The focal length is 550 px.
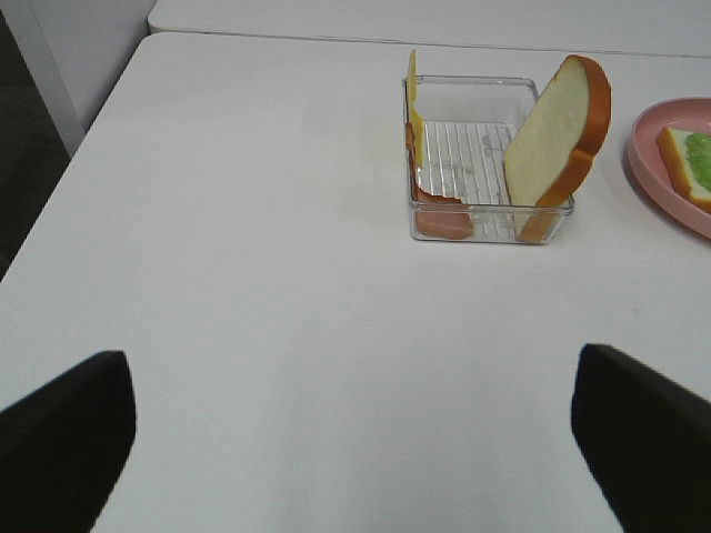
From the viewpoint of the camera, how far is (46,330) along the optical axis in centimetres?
40.4

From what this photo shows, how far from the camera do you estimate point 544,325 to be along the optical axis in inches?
16.61

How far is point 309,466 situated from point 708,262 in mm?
374

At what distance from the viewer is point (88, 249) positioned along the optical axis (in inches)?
17.96

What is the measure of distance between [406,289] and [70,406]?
357 mm

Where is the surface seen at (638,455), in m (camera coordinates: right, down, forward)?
(0.051, 0.038, 0.099)

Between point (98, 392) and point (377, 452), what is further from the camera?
point (377, 452)

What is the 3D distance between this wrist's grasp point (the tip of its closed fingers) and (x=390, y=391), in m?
0.27

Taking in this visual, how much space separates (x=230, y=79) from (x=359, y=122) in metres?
0.16

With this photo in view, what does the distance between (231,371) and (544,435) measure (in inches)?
8.51

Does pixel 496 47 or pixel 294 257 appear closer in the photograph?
pixel 294 257

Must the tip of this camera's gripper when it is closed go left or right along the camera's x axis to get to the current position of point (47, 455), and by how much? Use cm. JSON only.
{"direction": "left", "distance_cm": 4.9}

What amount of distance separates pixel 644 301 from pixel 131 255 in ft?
1.37

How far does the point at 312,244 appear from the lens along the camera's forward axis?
46.8 cm

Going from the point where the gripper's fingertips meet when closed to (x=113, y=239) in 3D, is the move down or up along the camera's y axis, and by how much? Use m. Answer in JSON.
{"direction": "up", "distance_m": 0.034}

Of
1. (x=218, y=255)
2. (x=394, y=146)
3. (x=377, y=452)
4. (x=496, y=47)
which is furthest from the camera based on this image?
(x=496, y=47)

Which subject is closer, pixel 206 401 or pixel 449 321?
pixel 206 401

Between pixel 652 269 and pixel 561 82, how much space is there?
17.4cm

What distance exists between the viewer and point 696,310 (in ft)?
1.44

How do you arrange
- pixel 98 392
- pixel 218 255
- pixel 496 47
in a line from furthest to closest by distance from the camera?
pixel 496 47 > pixel 218 255 > pixel 98 392

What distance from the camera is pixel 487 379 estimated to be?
39.0 centimetres

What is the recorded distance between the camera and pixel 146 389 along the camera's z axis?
37.6 centimetres

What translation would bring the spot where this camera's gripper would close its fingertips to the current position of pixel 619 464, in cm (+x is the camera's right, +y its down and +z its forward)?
(5.0, 1.0, -1.6)

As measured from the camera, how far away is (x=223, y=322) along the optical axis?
0.41 meters

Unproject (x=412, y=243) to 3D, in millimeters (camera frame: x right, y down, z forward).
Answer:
(51, 2, 473)

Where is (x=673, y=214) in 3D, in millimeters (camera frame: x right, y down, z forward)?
(285, -24, 492)

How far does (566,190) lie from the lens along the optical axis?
42.7 cm
